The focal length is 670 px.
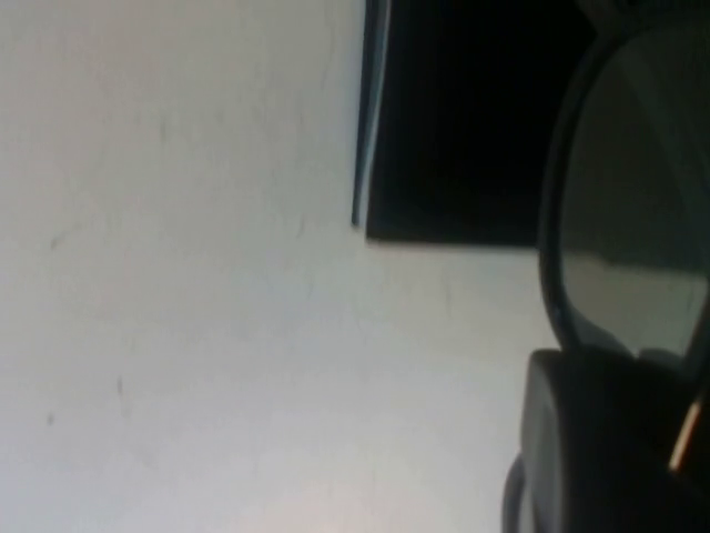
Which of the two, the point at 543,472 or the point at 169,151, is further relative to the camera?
the point at 169,151

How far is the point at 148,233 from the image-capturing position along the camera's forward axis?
0.22 metres

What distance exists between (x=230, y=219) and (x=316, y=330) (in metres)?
0.05

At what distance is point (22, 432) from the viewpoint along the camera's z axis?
0.769 ft

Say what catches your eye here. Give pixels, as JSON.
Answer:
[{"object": "lens", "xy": [632, 221]}]

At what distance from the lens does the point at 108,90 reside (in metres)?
0.20

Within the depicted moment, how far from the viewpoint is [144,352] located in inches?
9.05

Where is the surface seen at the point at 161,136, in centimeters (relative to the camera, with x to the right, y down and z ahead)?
(-5.8, -4.4, 20.6)

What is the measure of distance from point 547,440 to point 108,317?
17.6 cm

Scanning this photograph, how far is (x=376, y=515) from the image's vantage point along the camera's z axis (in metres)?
0.26

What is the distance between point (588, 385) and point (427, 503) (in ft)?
0.59

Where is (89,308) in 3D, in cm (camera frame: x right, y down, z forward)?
(-8.7, 0.9, 22.3)

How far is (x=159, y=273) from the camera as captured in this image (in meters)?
0.22

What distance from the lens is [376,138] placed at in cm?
19.4

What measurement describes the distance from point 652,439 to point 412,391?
0.458 ft

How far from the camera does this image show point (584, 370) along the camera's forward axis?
0.345 ft

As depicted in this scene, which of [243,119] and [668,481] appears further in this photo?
[243,119]

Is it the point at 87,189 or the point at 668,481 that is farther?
the point at 87,189
